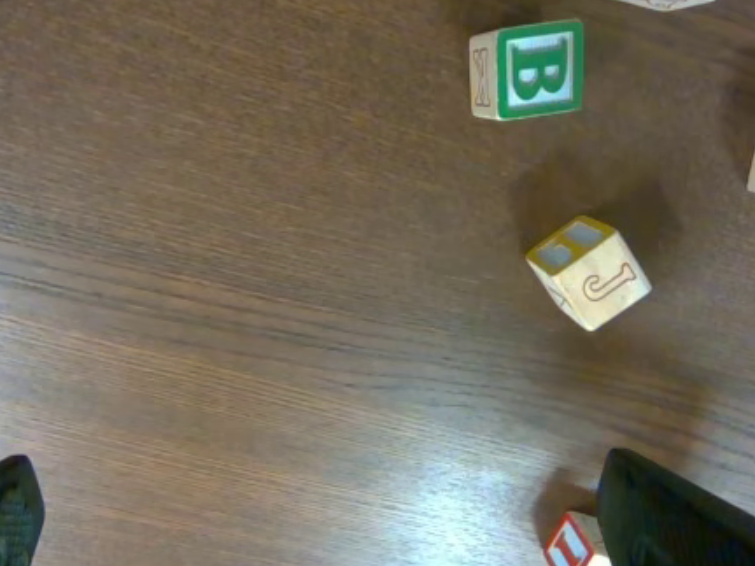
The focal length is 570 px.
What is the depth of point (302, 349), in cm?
25.7
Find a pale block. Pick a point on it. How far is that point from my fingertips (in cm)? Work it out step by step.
Where the fingertips would meet: pixel (317, 484), depth ≈ 9.5 cm
Pale block: pixel (585, 265), depth ≈ 21.7 cm
Ahead = object depth - fingertip depth = 21.7 - 9.5 = 12.2 cm
Right of the fingertips ≈ 10.2 cm
Down from the fingertips ≈ -4.1 cm
Total distance = √(ahead² + right² + down²) = √(12.2² + 10.2² + (-4.1)²) = 16.4 cm
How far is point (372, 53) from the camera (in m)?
0.218
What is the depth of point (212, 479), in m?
0.277
